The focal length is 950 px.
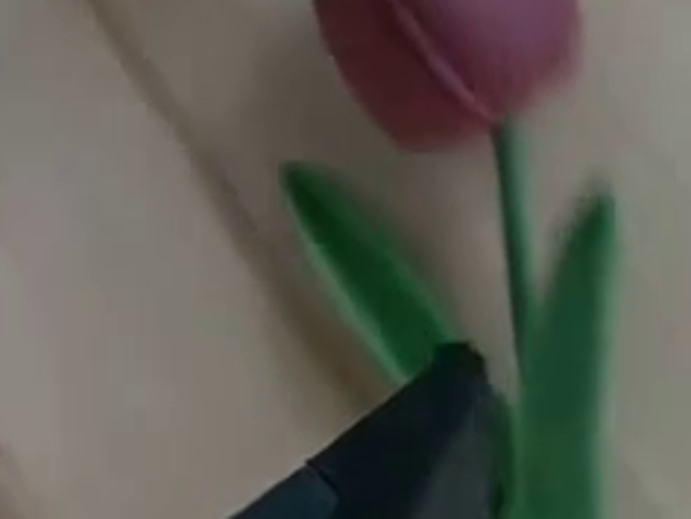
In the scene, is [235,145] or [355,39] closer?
[355,39]

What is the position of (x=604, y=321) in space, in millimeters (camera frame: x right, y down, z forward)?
(43, 10, 153)

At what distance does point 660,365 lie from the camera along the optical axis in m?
0.152

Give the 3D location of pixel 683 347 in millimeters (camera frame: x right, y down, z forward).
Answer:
(56, 15, 151)

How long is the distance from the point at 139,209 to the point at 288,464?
0.050 metres

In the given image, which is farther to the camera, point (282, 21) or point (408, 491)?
point (282, 21)

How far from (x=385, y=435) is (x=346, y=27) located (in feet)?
0.214

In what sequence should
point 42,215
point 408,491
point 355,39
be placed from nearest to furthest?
1. point 408,491
2. point 355,39
3. point 42,215

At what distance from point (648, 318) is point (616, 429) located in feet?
0.064

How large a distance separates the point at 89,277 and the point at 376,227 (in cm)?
5.0

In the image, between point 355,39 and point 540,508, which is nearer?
point 355,39

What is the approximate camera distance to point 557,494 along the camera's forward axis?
15.3cm

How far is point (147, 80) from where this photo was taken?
0.168 metres

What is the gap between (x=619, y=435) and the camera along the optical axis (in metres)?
0.154

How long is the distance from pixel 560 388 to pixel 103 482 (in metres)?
0.079

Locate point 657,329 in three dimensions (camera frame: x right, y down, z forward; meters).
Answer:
(0.052, 0.012, 0.152)

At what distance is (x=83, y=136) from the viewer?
17.1 centimetres

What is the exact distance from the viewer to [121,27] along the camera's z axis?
0.552 ft

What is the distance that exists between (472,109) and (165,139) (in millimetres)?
61

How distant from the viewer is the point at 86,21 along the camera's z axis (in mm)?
170

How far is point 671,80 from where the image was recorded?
0.492ft

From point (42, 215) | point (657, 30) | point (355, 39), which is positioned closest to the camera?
point (355, 39)

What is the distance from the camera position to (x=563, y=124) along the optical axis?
15.4cm
